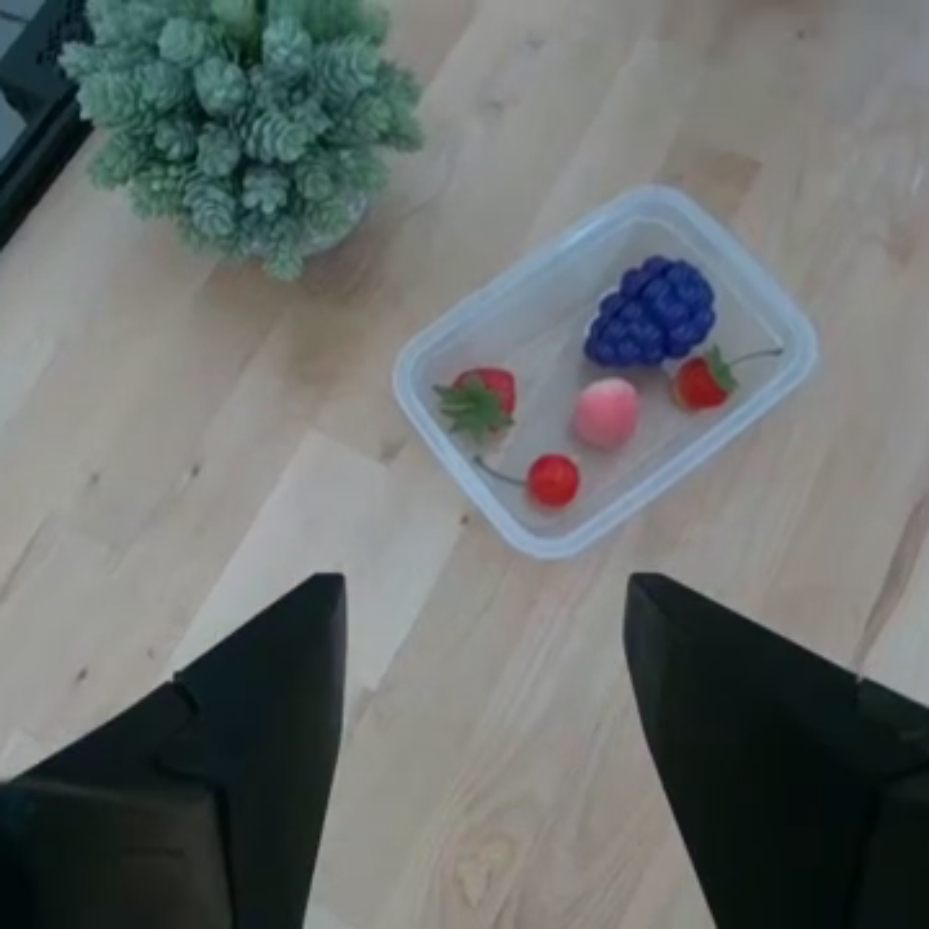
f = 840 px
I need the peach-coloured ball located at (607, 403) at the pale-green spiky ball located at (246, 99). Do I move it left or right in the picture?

Left

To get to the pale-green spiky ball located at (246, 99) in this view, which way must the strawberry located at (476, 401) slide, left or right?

Left

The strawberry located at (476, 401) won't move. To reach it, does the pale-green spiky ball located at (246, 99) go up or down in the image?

Down

